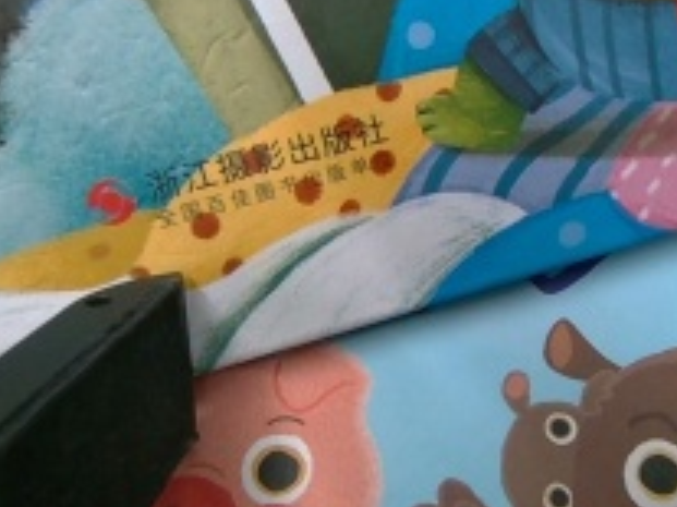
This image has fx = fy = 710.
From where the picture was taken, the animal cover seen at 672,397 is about 9.2cm away.
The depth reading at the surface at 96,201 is 9.1cm.
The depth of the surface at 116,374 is 7.2cm.
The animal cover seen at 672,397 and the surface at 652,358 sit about 0.6cm from each other.
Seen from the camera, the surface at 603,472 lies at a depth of 8.9cm.
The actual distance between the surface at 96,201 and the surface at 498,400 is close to 5.8cm.
